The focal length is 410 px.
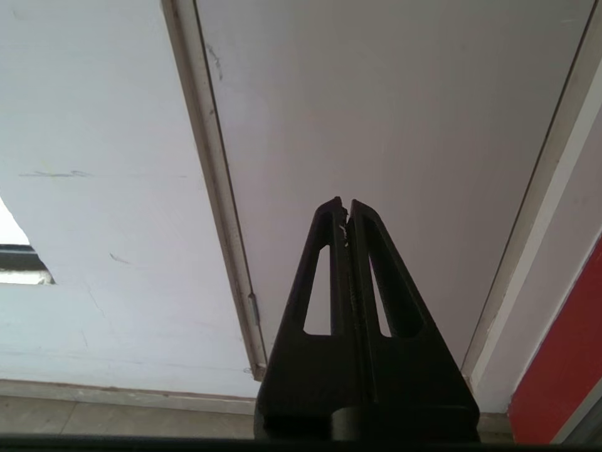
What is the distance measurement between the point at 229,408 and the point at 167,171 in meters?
0.777

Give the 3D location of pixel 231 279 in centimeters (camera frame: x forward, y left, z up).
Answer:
(83.7, 14.2, -10.8)

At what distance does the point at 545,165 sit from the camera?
2.052 feet

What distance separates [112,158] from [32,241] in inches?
11.63

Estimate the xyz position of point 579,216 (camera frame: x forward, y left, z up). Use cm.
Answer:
(63.2, -44.1, 1.4)

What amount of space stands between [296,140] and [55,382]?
1.065 m

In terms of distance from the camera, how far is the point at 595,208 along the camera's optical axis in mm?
620

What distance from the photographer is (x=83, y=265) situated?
2.740 ft

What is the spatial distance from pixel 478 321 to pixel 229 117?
0.667m

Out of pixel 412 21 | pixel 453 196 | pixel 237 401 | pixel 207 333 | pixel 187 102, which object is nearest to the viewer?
pixel 412 21

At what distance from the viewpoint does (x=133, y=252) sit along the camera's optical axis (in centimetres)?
79.7

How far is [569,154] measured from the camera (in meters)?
0.590

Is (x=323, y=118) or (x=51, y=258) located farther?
(x=51, y=258)

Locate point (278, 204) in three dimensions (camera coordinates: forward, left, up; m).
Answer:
(0.732, 0.040, 0.039)

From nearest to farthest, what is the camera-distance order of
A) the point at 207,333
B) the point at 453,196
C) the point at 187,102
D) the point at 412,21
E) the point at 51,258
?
the point at 412,21 → the point at 187,102 → the point at 453,196 → the point at 51,258 → the point at 207,333

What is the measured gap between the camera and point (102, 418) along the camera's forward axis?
1176mm

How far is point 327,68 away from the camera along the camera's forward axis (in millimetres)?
571

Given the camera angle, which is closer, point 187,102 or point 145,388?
point 187,102

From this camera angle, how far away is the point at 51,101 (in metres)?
0.606

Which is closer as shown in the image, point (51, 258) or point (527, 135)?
point (527, 135)

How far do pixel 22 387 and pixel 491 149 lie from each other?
1.398 m

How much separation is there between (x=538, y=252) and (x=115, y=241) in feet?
2.513

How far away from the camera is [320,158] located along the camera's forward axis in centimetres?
66.2
